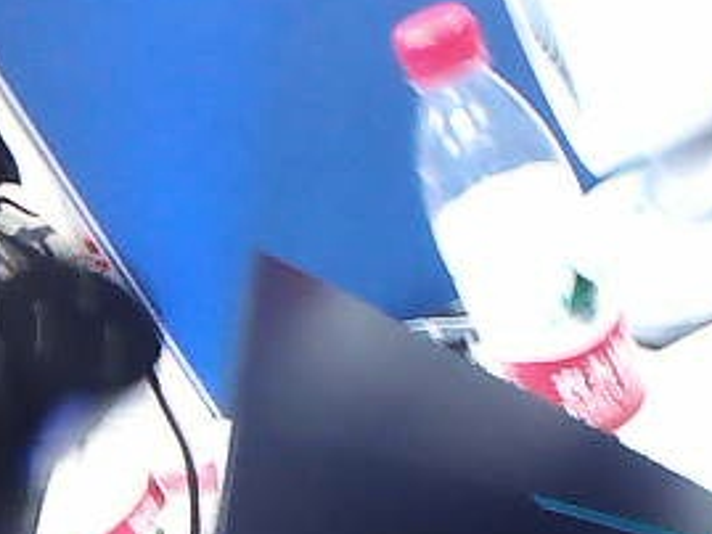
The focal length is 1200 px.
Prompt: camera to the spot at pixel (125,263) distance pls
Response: It's 85.4 centimeters away.

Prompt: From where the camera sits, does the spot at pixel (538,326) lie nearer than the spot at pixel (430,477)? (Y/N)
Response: N.

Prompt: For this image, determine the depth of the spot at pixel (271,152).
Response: Around 81.8 centimeters.

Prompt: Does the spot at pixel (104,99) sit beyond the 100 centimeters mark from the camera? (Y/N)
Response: N.

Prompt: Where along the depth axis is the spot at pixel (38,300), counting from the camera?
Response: About 40.1 centimeters.

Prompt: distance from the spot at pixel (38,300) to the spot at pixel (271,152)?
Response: Roughly 42.9 centimeters in a straight line.

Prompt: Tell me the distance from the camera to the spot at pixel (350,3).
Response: The spot at pixel (350,3) sits about 77.4 centimeters away.

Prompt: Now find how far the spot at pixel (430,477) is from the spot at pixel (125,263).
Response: My estimate is 59.3 centimeters.

